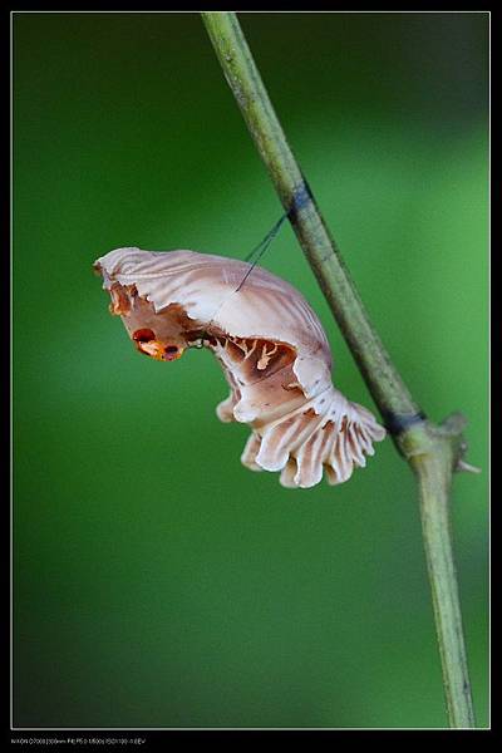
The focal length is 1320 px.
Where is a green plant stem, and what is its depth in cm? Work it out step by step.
Location: (368, 353)
Edge pixels: (222, 11), (473, 724)
Apparent size = sqrt((473 - 222)^2 + (724 - 11)^2) = 756 px
Real size: about 6.3 cm
Distance = focal length * real size / apparent size = 1320 * 6.3 / 756 = 11.0 cm
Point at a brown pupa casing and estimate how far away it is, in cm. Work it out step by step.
Location: (247, 357)
Edge pixels: (117, 249), (363, 464)
Apparent size = sqrt((363 - 117)^2 + (464 - 249)^2) = 327 px
Real size: about 2.8 cm
Distance = focal length * real size / apparent size = 1320 * 2.8 / 327 = 11.3 cm
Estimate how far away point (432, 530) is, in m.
0.11
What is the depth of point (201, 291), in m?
0.11
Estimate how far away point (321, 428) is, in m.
0.12
